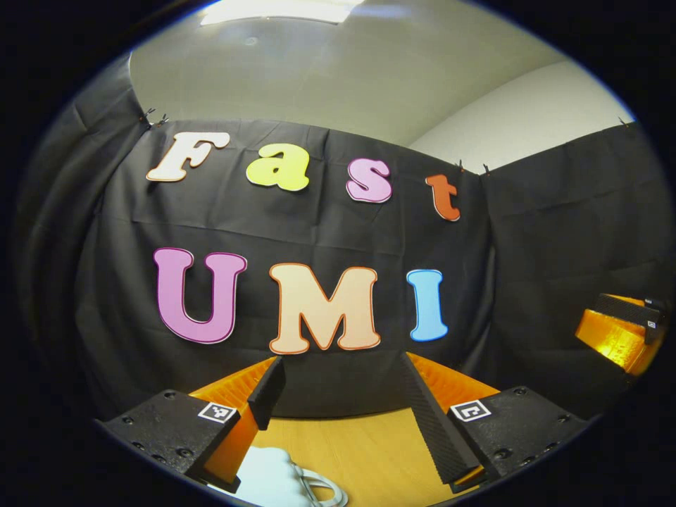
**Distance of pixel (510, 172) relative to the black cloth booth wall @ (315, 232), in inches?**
Just about 45.5 inches.

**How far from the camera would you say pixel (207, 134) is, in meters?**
It's roughly 0.710 meters from the lens.

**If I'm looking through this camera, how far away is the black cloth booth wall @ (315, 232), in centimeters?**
Looks like 71.5 centimeters.

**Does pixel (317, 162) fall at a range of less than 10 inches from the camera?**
Nope.

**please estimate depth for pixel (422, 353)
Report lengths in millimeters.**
Pixel (422, 353) sits about 702 millimeters away.

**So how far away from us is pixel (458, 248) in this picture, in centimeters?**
Approximately 85.2 centimeters.

